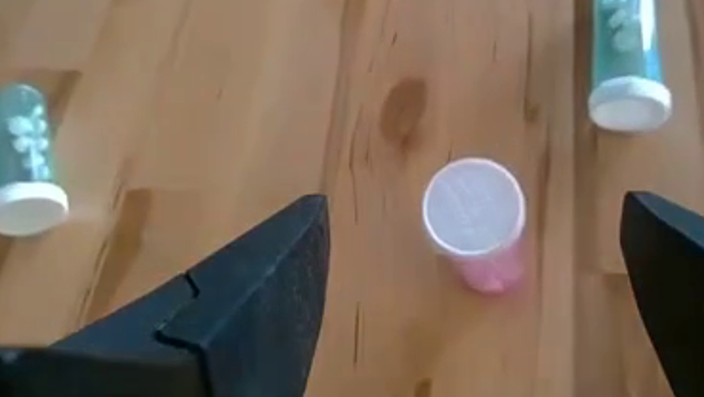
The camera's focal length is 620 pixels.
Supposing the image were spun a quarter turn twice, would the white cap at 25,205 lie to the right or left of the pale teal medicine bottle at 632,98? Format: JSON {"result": "right"}
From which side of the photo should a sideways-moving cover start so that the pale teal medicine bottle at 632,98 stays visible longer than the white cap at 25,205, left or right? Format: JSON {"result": "left"}
